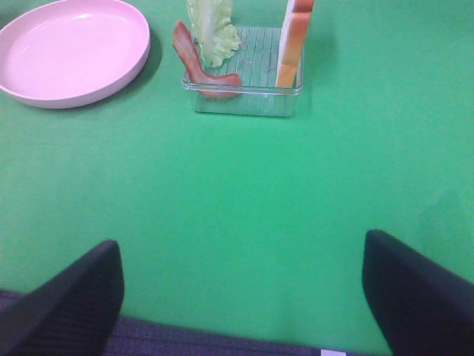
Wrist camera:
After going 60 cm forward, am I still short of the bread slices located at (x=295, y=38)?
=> No
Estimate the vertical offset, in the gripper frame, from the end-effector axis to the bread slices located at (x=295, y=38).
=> Up 5.9 cm
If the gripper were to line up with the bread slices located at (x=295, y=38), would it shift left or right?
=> Right
